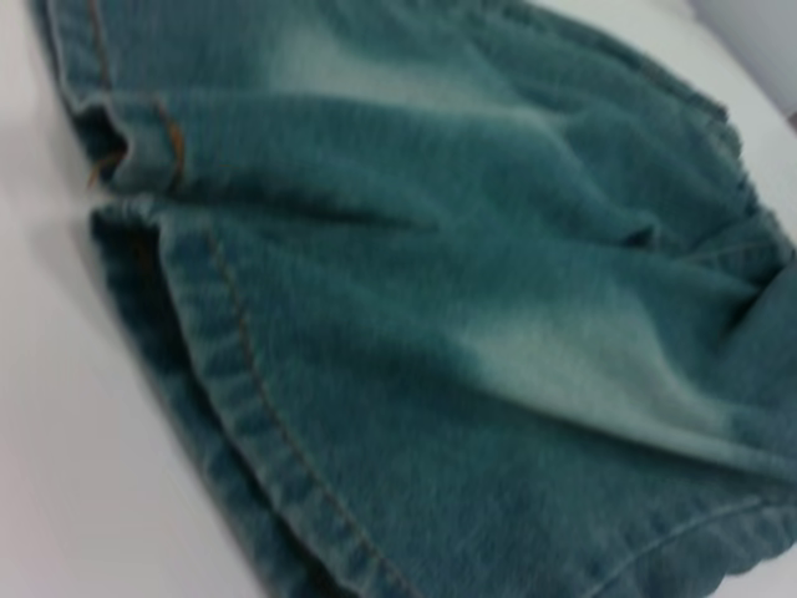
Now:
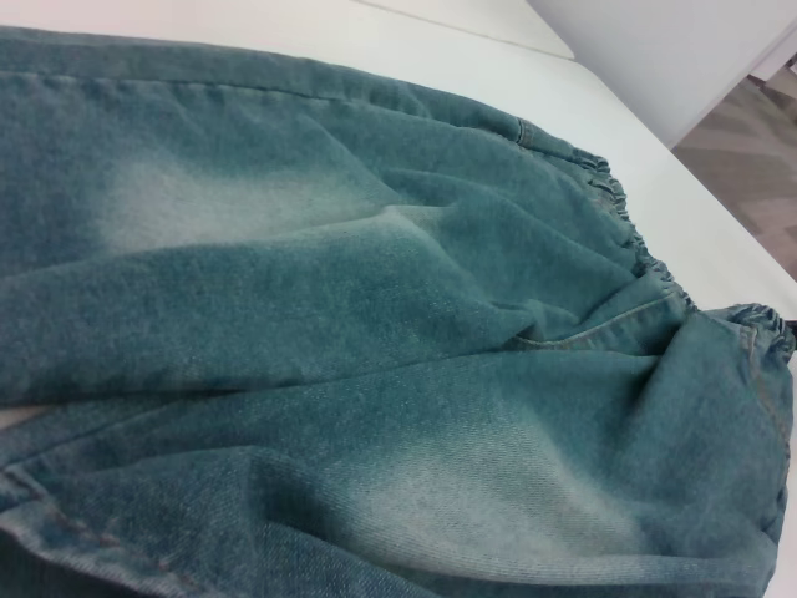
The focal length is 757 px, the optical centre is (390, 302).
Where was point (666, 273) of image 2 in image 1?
[775, 221]
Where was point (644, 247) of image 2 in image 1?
[756, 193]
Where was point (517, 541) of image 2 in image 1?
[618, 406]
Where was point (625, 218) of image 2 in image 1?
[740, 164]
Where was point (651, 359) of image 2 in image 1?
[755, 288]
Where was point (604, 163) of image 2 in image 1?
[724, 110]
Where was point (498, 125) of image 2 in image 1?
[624, 55]
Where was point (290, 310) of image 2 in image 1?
[432, 173]
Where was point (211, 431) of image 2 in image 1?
[364, 253]
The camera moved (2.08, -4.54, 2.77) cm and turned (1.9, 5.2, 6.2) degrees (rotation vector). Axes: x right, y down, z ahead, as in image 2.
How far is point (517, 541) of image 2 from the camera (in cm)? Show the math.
In image 1: (618, 406)
Lens distortion: small
With the camera's turn undone = (618, 406) rotated by (-1.9, -5.2, -6.2) degrees = (557, 408)
Shift in y = 408 − 541 = -133 px
Pixels from centre = 408 − 302 = 106 px
Depth = (focal length × move down − pixels from centre × move ahead) ÷ shift = (757 × (-4.54) − 106 × 2.77) ÷ (-133) = (-3436.78 − 293.62) ÷ (-133) = -3730.4 ÷ (-133) = 28.0 cm
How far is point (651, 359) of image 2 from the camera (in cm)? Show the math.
In image 1: (755, 288)
Lens distortion: small
With the camera's turn undone = (755, 288) rotated by (-1.9, -5.2, -6.2) degrees = (671, 279)
Shift in y = 279 − 359 = -80 px
Pixels from centre = 279 − 302 = -23 px
Depth = (focal length × move down − pixels from centre × move ahead) ÷ shift = (757 × (-4.54) − (-23) × 2.77) ÷ (-80) = (-3436.78 − (-63.71)) ÷ (-80) = -3373.07 ÷ (-80) = 42.2 cm
